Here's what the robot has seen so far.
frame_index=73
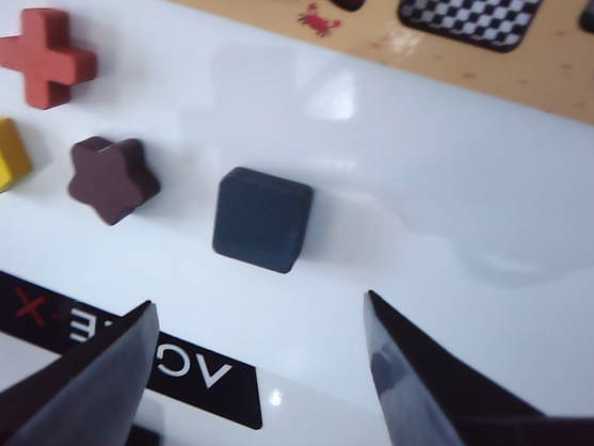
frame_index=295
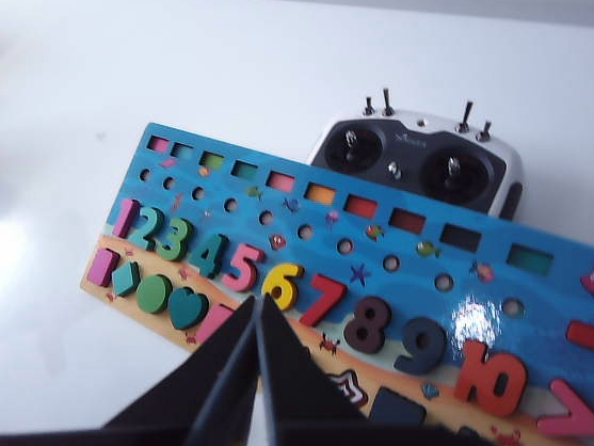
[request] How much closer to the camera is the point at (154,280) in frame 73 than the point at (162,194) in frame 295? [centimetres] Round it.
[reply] 25 cm
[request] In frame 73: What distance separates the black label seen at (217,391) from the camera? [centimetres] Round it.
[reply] 29 cm
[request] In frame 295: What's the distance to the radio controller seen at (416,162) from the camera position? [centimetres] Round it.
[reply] 39 cm
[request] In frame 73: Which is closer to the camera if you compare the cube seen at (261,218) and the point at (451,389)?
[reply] the point at (451,389)
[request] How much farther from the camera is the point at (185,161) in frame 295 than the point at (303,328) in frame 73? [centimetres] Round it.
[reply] 26 cm
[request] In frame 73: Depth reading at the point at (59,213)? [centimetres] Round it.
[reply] 21 cm
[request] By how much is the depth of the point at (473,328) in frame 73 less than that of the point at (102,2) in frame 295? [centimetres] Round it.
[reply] 61 cm
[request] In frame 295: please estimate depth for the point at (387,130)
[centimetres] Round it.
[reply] 42 cm
